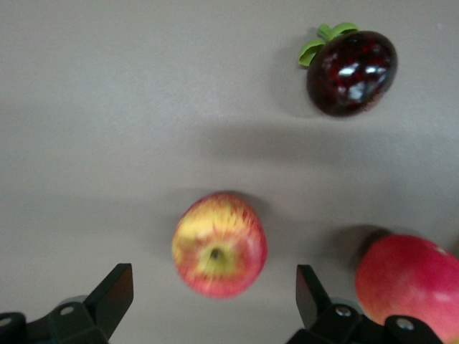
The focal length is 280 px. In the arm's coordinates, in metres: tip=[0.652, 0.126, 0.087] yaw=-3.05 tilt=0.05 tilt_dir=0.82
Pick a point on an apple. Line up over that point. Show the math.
Apple: at (219, 240)
Spot straight below the gripper: (219, 256)
Error right in the image ≈ 0.000 m
Error up in the image ≈ 0.013 m
Image right, in the arm's axes = (cos(yaw), sin(yaw)) = (cos(-3.05), sin(-3.05)) = (-0.996, -0.091)
Image up, in the arm's axes = (-sin(yaw), cos(yaw)) = (0.091, -0.996)
Move = error right × image right + error up × image up = 0.000 × (-0.996, -0.091) + 0.013 × (0.091, -0.996) = (0.001, -0.013) m
Goal = tip + move = (0.652, 0.126) + (0.001, -0.013) = (0.653, 0.113) m
Distance to move = √(0.001² + (-0.013)²) = 0.013 m
Lined up before moving (within 0.02 m)? 0.013 < 0.02, so yes
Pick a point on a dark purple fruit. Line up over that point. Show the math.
Dark purple fruit: at (351, 72)
Spot straight below the gripper: (219, 256)
Error right in the image ≈ 0.091 m
Error up in the image ≈ 0.126 m
Image right, in the arm's axes = (cos(yaw), sin(yaw)) = (cos(-3.05), sin(-3.05)) = (-0.996, -0.091)
Image up, in the arm's axes = (-sin(yaw), cos(yaw)) = (0.091, -0.996)
Move = error right × image right + error up × image up = 0.091 × (-0.996, -0.091) + 0.126 × (0.091, -0.996) = (-0.079, -0.134) m
Goal = tip + move = (0.652, 0.126) + (-0.079, -0.134) = (0.573, -0.008) m
Distance to move = √((-0.079)² + (-0.134)²) = 0.156 m
Lined up before moving (within 0.02 m)? 0.156 ≥ 0.02, so no
